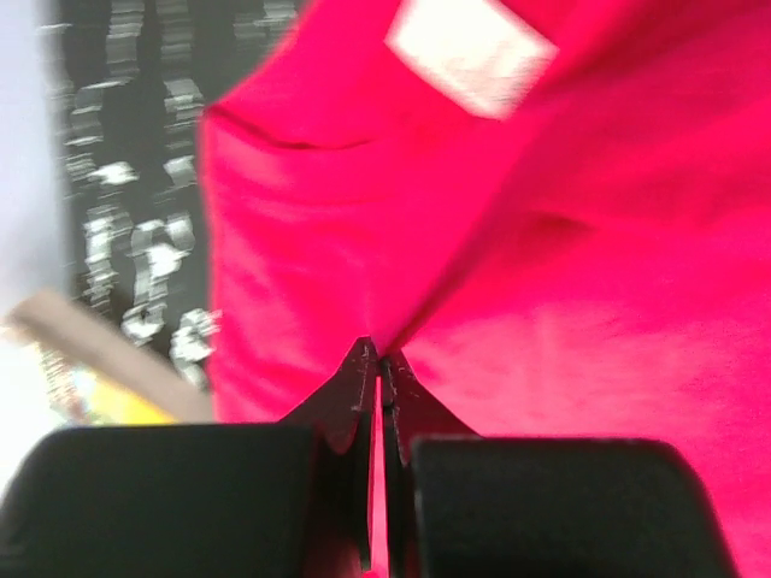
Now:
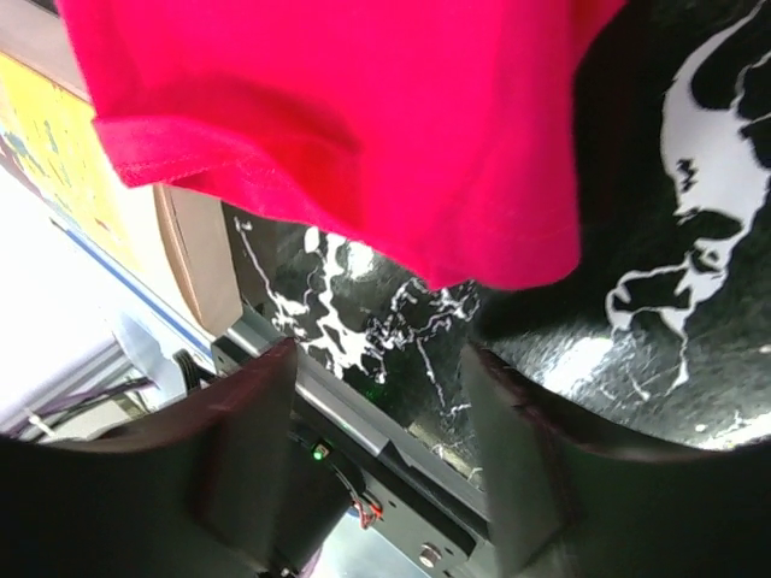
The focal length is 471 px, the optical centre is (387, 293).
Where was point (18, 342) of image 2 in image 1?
out of view
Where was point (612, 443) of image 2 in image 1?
on the gripper
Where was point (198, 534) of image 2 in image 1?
on the gripper
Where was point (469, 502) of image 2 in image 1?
out of view
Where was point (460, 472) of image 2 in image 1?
out of view
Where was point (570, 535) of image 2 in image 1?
on the gripper
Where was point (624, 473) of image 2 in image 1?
on the gripper
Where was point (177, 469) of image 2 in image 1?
on the gripper
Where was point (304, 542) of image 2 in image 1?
out of view
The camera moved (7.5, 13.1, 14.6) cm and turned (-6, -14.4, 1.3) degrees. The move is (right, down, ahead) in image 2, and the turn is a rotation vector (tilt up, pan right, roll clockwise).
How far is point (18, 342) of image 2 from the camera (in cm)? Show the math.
In image 1: out of view, so can't triangulate
Estimated depth: about 45.1 cm
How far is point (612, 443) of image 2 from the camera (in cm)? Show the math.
In image 1: it moves with the camera, so can't triangulate
Estimated depth: about 6.8 cm
